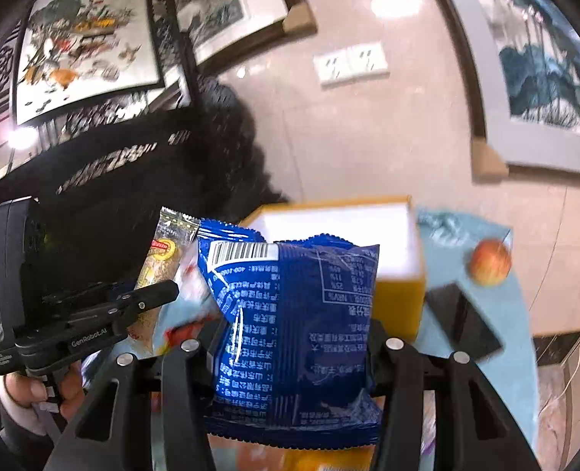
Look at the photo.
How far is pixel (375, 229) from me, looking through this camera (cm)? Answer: Approximately 43.8 cm.
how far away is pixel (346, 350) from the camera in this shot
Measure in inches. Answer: It's roughly 2.9 in from the lens.
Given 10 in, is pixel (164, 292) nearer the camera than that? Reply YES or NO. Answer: YES
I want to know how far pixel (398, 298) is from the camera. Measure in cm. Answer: Roughly 22.7 cm.
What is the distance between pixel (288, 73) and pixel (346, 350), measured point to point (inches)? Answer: That's roughly 24.9 in.
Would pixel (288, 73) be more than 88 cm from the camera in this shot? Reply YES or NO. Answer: NO
